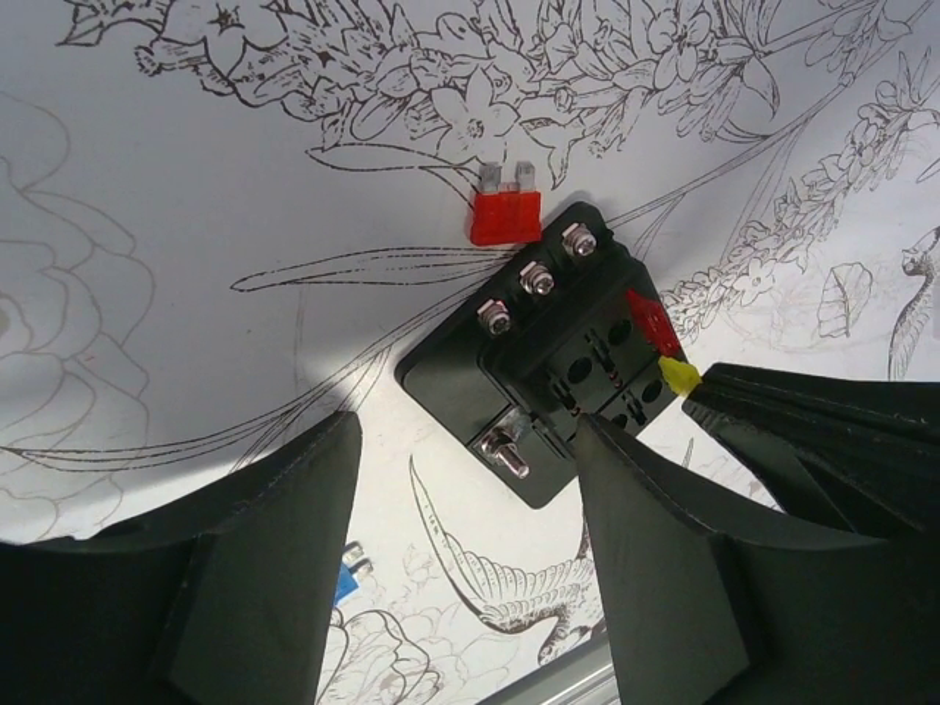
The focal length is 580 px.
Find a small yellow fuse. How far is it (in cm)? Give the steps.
Location: (680, 375)
Edge pixels: (660, 356), (693, 389)
Span in the image = √((693 − 660)² + (389 − 356)²) = 47 px
Physical span ≈ 1.3 cm
Depth = focal length × physical span / span in the image = 580 × 1.3 / 47 = 16.0 cm
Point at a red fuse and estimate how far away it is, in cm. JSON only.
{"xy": [507, 209], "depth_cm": 14.3}
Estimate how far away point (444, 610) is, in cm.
21.3
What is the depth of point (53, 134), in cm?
9.7
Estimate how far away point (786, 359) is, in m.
0.24
